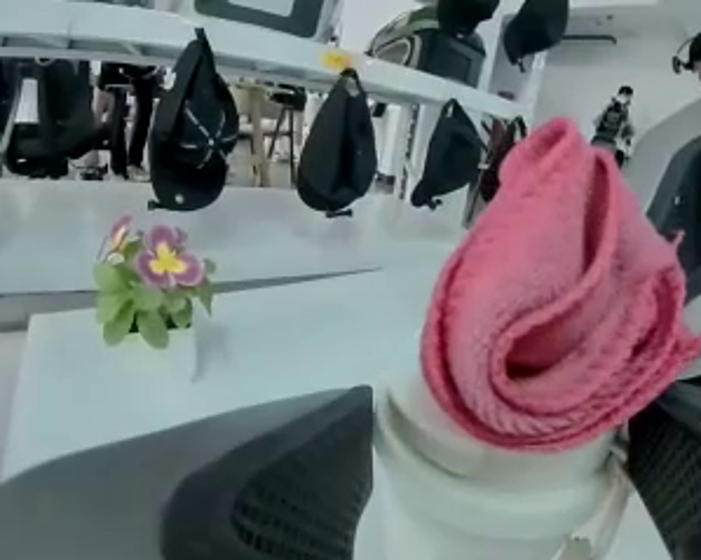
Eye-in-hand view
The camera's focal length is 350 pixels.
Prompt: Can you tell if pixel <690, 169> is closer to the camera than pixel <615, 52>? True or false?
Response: True.

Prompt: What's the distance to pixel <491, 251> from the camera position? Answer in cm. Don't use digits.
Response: Seven centimetres.

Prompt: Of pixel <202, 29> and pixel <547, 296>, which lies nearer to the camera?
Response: Pixel <547, 296>.

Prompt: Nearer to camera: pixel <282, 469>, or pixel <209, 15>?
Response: Pixel <282, 469>.

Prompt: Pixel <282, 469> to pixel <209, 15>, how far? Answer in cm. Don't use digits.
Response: Seventy-three centimetres.

